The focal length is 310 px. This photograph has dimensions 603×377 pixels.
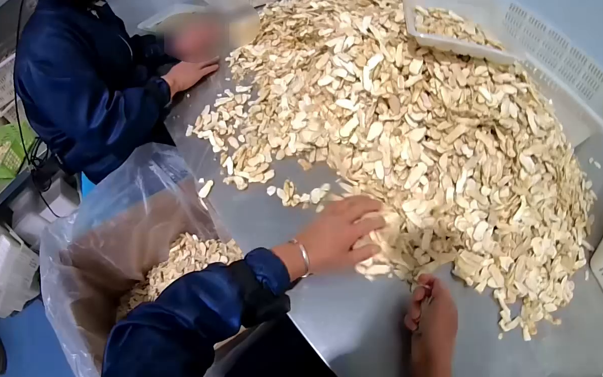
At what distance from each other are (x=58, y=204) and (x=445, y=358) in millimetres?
1490

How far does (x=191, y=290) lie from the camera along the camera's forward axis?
1.113 feet

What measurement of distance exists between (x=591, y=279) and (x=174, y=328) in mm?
784

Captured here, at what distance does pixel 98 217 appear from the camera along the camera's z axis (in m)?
0.624

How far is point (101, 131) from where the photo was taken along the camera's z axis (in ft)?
1.777

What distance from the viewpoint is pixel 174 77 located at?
694mm

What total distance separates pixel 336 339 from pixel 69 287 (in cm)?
59.8

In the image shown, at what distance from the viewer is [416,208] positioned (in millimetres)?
506

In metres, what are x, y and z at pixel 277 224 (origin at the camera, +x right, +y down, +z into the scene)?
(-0.041, 0.063, 0.534)

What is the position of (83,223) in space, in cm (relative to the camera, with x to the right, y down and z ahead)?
(-52.0, 7.4, 59.7)

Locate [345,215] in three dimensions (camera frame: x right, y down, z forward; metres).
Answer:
(0.065, 0.039, 0.455)

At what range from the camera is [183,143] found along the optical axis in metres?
0.647

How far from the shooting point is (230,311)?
355mm

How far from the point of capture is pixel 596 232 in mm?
468

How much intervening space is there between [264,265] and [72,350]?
478 millimetres

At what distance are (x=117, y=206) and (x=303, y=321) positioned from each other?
21.45 inches

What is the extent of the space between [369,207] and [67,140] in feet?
2.303

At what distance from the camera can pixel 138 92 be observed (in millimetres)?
609
